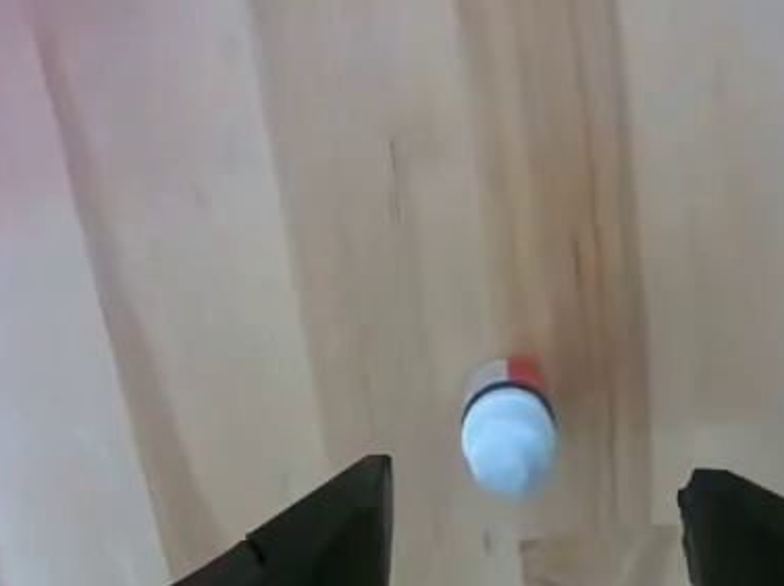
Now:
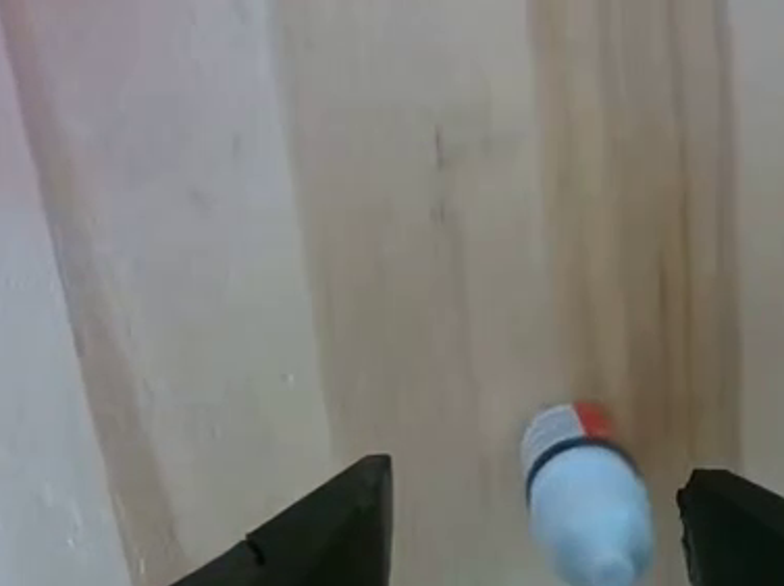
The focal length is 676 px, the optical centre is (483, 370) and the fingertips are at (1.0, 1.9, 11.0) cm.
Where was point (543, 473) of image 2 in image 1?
[472, 411]
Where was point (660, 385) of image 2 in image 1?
[579, 341]
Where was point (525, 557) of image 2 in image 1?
[471, 486]
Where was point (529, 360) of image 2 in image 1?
[470, 324]
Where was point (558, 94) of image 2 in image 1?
[487, 96]
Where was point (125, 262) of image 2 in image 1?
[142, 253]
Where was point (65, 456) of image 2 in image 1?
[97, 408]
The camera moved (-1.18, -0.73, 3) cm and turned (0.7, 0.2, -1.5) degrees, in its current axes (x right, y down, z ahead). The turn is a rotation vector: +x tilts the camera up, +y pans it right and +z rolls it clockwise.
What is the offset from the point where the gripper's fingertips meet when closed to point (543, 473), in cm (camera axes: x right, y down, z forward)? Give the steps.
In image 1: (472, 411)
Lens distortion: small
Corrected for the turn = (472, 411) rotated by (-0.7, -0.2, 1.5) degrees = (468, 419)
Disparity in x = 468 - 543 = -75 px
Pixels from centre = 468 - 483 = -15 px
Depth = (focal length * move right - pixels from centre * move ahead) / disparity = (676 * (-1.18) - (-15) * 3) / (-75) = (-797.68 - (-45)) / (-75) = -752.68 / (-75) = 10.0 cm
Right of the camera = (x - centre x) * depth / focal length = (543 - 483) * 10.0 / 676 = 0.9 cm
Down from the camera = (y - centre y) * depth / focal length = (473 - 370) * 10.0 / 676 = 1.5 cm
Offset = (right, down, depth) - fingertips = (0.9, 1.5, 10.0) - (1.0, 1.9, 11.0) = (-0.1, -0.4, -1.0) cm
If I closed now, would that point be between the fingertips? yes
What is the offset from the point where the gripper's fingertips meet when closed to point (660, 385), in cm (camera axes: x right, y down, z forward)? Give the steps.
In image 1: (579, 341)
Lens distortion: small
Corrected for the turn = (579, 341) rotated by (-0.7, -0.2, 1.5) degrees = (577, 352)
Disparity in x = 577 - 660 = -83 px
Pixels from centre = 577 - 483 = 94 px
Depth = (focal length * move right - pixels from centre * move ahead) / disparity = (676 * (-1.18) - 94 * 3) / (-83) = (-797.68 - 282) / (-83) = -1079.68 / (-83) = 13.0 cm
Right of the camera = (x - centre x) * depth / focal length = (660 - 483) * 13.0 / 676 = 3.4 cm
Down from the camera = (y - centre y) * depth / focal length = (385 - 370) * 13.0 / 676 = 0.3 cm
Offset = (right, down, depth) - fingertips = (3.4, 0.3, 13.0) - (1.0, 1.9, 11.0) = (2.4, -1.6, 2.0) cm
If I closed now, would that point be between the fingertips? no
